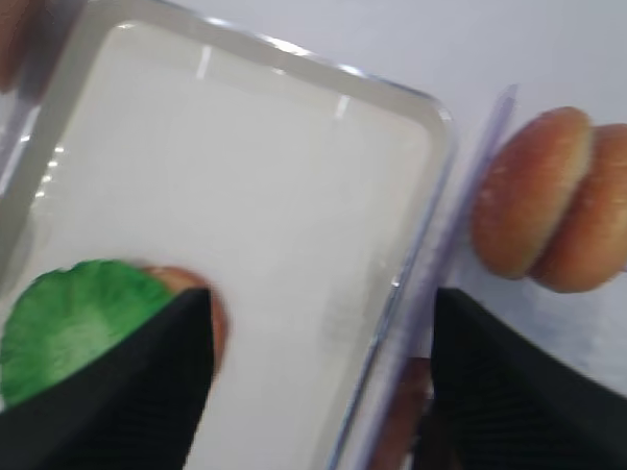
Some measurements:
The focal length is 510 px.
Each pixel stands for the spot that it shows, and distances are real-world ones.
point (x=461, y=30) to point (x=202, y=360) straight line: 29 centimeters.
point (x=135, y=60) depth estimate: 33 centimeters.
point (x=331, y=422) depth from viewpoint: 32 centimeters.
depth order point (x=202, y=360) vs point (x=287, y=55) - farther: Point (x=287, y=55).
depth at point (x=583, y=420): 7 centimeters.
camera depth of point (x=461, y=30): 32 centimeters.
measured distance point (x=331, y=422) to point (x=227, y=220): 14 centimeters.
